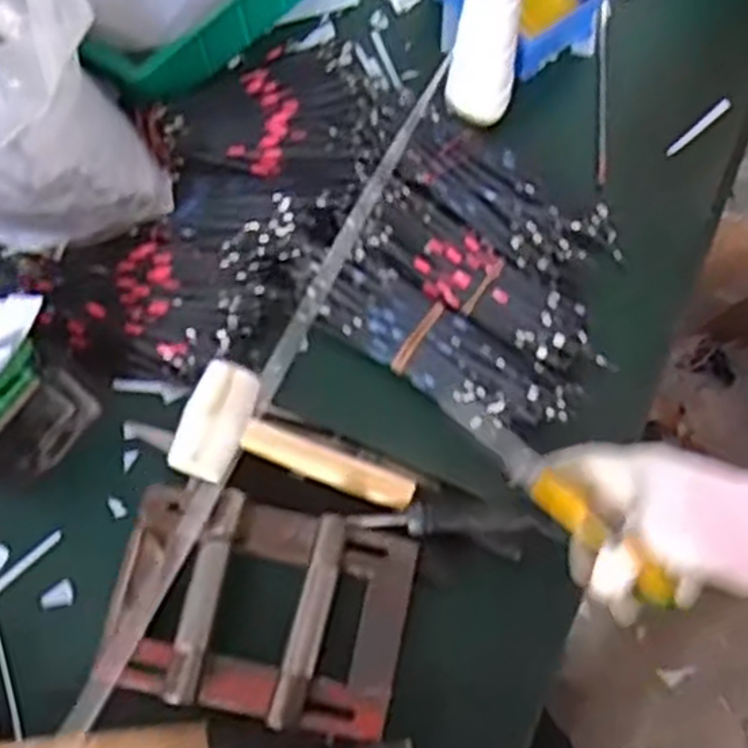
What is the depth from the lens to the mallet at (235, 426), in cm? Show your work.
Edges: (183, 410), (414, 496)
Real span across the view ~ 17.9 cm
Span in pixels = sqrt((414 - 183)**2 + (496 - 410)**2) = 246 px
Focal length ~ 940 px
Depth = focal length * real span / span in pixels = 940 * 17.9 / 246 = 68.4 cm
